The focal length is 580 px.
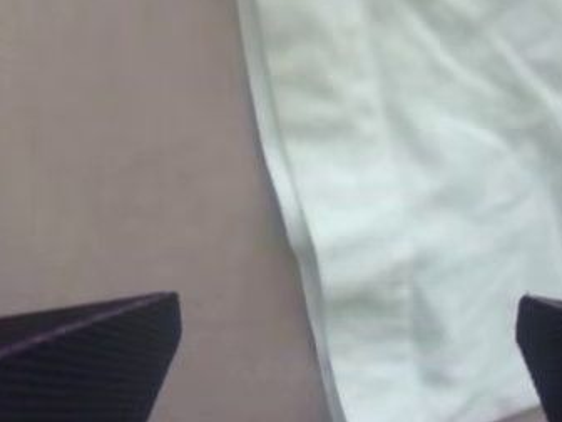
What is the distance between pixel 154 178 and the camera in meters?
0.165

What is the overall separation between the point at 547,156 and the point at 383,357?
0.090 metres

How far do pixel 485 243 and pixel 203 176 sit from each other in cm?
9.7

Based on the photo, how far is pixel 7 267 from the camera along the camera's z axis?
0.168m

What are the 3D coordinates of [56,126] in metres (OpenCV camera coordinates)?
(-0.065, -0.023, 0.156)

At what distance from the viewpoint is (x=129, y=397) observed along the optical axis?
0.092 m

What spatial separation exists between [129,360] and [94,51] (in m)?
0.094

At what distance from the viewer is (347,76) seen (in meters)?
0.162

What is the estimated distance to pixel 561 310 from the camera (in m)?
0.088

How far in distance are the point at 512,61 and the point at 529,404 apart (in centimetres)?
14.4

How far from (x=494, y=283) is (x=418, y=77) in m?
0.080

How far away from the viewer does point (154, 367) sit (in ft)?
0.334

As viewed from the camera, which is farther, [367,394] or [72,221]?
[367,394]

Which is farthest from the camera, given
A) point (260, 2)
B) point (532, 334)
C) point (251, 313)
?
point (251, 313)

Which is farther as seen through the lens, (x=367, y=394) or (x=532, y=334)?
(x=367, y=394)

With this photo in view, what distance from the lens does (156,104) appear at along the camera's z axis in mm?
158

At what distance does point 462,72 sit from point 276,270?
0.084 metres

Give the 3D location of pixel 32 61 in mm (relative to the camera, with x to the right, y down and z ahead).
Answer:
(-71, -41, 149)

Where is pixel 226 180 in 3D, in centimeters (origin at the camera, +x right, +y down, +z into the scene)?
(-1.6, -0.9, 16.8)

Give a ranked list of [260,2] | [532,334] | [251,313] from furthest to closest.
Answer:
[251,313]
[260,2]
[532,334]

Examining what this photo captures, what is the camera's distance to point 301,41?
15.7cm

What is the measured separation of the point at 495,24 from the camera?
0.163 m

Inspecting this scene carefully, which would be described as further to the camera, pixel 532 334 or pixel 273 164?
pixel 273 164
